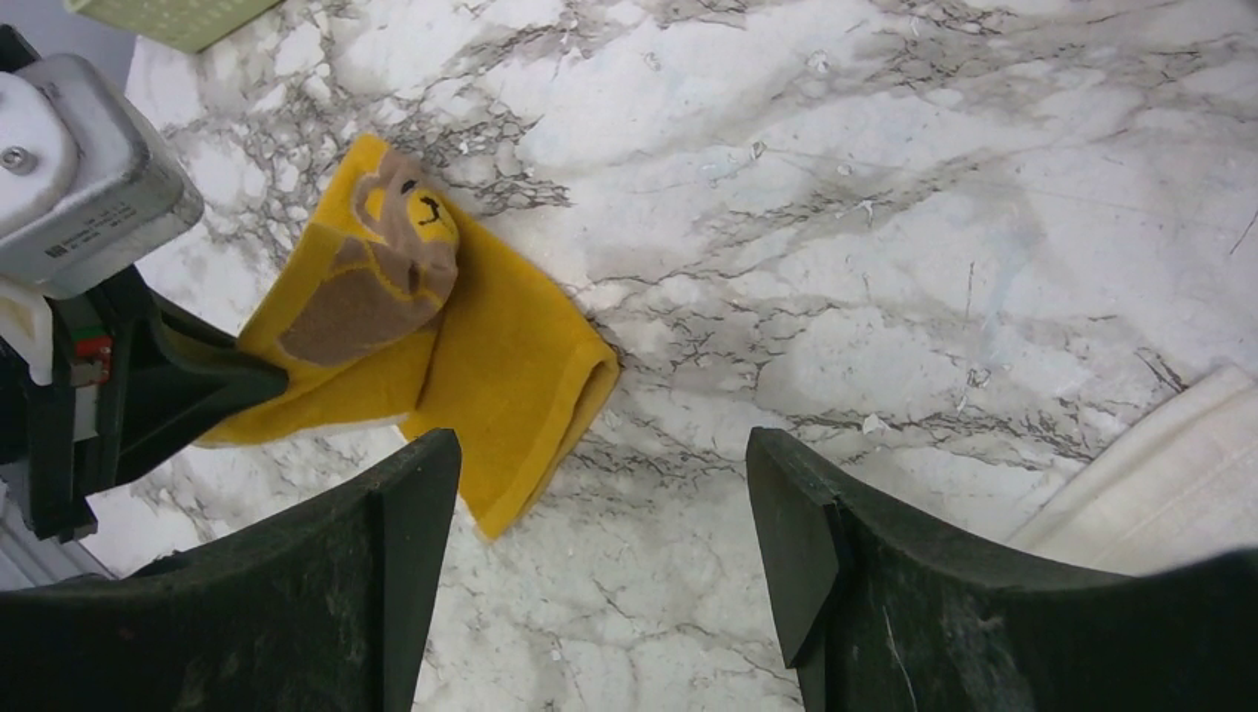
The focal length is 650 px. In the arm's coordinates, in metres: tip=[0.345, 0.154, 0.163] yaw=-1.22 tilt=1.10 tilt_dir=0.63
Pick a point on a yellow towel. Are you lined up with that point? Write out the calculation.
Yellow towel: at (496, 370)
Going straight down, the gripper lands at: (783, 446)
Gap right in the picture ~ -0.150 m
Gap up in the picture ~ 0.043 m
Picture right, in the arm's axes = (cos(yaw), sin(yaw)) = (cos(-1.22), sin(-1.22)) = (0.344, -0.939)
Picture up, in the arm's axes = (-sin(yaw), cos(yaw)) = (0.939, 0.344)
Move = gap right * picture right + gap up * picture up = -0.150 * (0.344, -0.939) + 0.043 * (0.939, 0.344) = (-0.011, 0.156) m
Goal = tip + move = (0.345, 0.154) + (-0.011, 0.156) = (0.334, 0.310) m
Length of the move = sqrt((-0.011)**2 + 0.156**2) = 0.156 m
Lined up (within 0.02 m)? 0.156 >= 0.02, so no
